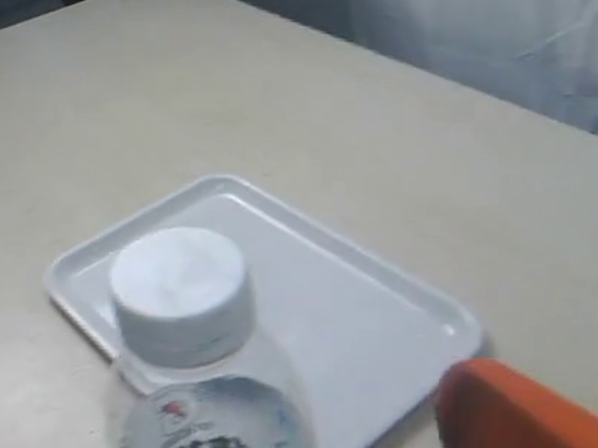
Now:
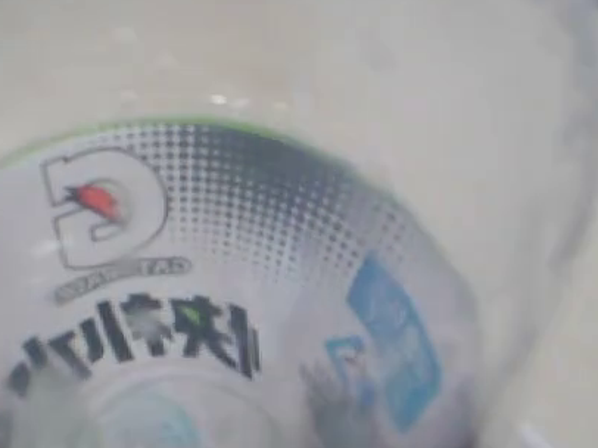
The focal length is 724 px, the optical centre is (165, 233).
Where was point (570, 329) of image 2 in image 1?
[393, 204]
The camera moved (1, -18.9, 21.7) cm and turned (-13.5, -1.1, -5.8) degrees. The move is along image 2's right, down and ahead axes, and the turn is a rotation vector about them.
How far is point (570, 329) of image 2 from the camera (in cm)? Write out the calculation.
In image 1: (393, 204)
Lens distortion: small
Without the rotation = (393, 204) rotated by (13.5, 1.1, 5.8) degrees = (427, 53)
Shift in y = 53 - 329 = -276 px
Pixels from centre = 53 - 233 = -180 px
Depth = (focal length × move down - pixels from centre × move ahead) / shift = (724 × (-18.9) - (-180) × 21.7) / (-276) = (-13683.6 - (-3906)) / (-276) = -9777.6 / (-276) = 35.4 cm
